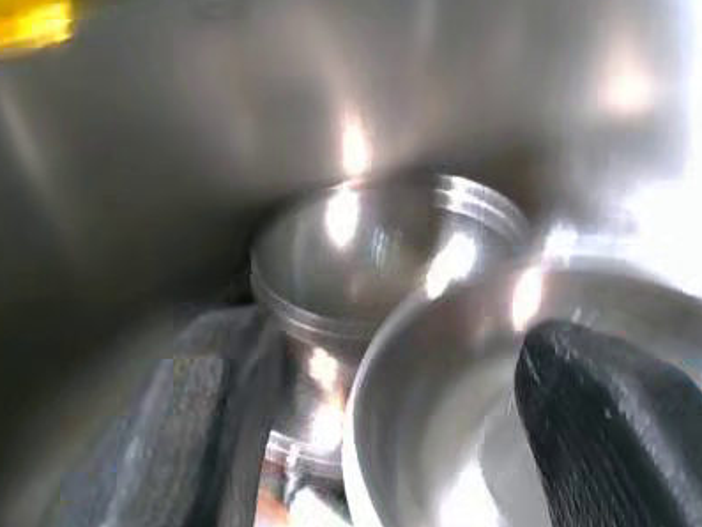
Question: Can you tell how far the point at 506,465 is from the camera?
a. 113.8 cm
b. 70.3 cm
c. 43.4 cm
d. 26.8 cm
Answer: d

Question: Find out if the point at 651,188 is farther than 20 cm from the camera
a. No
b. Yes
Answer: b

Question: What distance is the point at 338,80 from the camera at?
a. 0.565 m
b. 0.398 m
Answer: b

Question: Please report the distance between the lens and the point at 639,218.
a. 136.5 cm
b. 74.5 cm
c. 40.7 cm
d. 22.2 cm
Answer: c

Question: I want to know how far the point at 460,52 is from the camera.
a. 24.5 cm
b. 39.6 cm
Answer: b

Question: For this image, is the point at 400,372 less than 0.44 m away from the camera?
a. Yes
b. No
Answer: a

